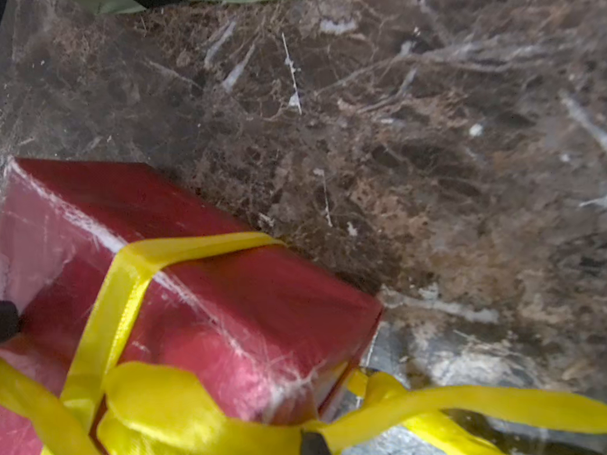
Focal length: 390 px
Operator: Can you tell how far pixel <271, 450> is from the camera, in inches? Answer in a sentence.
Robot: Measured from the camera, pixel <271, 450> is 3.5in away.
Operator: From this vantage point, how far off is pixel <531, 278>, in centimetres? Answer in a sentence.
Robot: The z-distance from the camera to pixel <531, 278> is 14.3cm.
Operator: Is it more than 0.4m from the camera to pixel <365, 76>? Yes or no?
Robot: No.
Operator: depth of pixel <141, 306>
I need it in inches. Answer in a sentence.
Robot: The distance between the lens and pixel <141, 306> is 4.3in.
